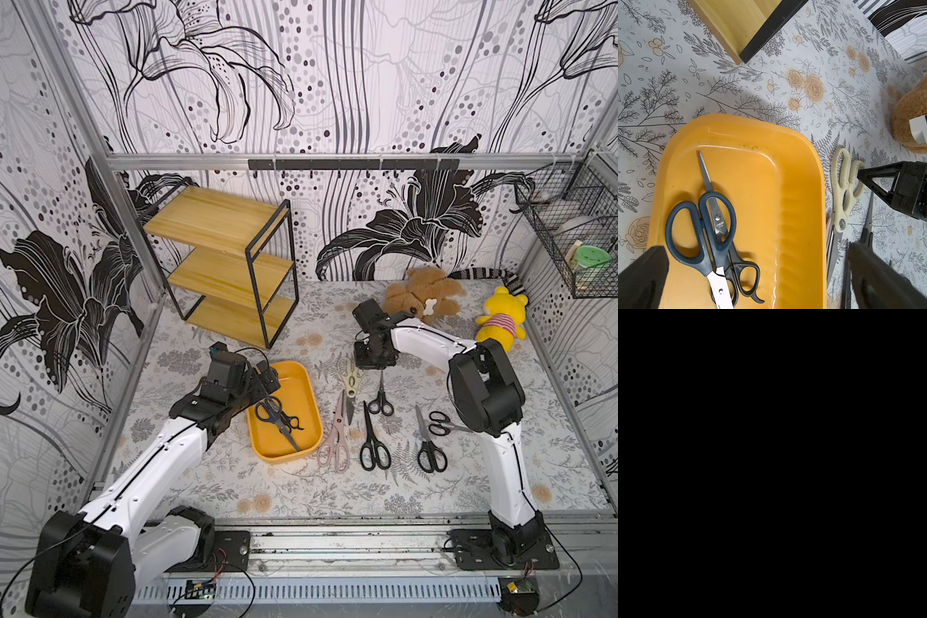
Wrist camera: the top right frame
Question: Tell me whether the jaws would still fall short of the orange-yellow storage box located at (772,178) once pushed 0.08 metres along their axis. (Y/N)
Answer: Y

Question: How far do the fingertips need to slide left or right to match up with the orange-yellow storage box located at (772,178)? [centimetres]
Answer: 2.5 centimetres right

